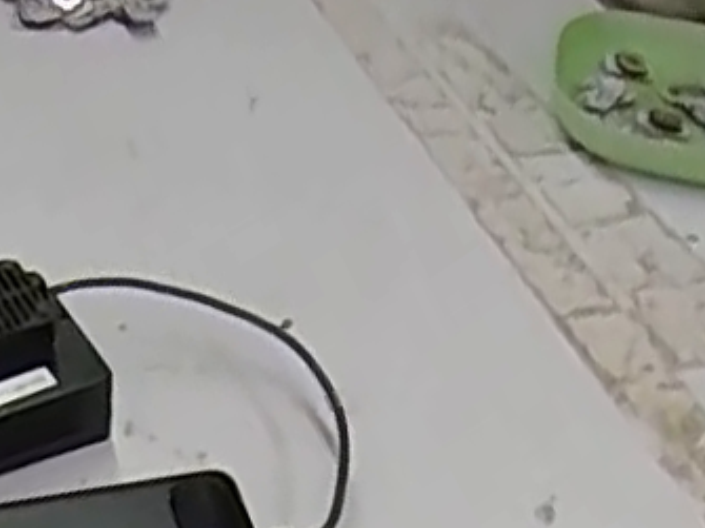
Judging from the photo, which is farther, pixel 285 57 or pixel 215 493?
pixel 285 57

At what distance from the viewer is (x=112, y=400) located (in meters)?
0.512

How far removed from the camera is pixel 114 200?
24.94 inches

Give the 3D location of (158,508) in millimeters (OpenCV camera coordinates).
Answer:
(-67, 84, 450)

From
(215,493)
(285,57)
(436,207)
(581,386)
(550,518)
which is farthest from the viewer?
(285,57)

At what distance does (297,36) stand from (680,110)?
0.223 m

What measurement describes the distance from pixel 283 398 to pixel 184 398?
41 mm

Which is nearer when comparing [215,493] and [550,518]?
[215,493]

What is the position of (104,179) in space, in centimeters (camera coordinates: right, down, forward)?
(-12.2, -4.2, 64.6)

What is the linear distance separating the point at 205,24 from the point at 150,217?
196 millimetres

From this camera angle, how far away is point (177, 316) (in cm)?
55.4

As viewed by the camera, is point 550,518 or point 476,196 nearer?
point 550,518

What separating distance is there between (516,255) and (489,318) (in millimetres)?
56

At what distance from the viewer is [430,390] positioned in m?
0.559

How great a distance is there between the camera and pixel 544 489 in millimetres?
523

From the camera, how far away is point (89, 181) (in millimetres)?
642

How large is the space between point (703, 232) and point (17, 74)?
0.372 meters

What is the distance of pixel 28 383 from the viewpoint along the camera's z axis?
478mm

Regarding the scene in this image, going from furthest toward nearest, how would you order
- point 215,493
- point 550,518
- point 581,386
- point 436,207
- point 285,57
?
point 285,57 > point 436,207 > point 581,386 > point 550,518 > point 215,493

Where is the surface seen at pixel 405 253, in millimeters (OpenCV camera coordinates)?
(25, -5, 631)

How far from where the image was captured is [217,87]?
0.711m

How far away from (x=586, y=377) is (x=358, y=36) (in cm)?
30.2

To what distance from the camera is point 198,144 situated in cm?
67.2
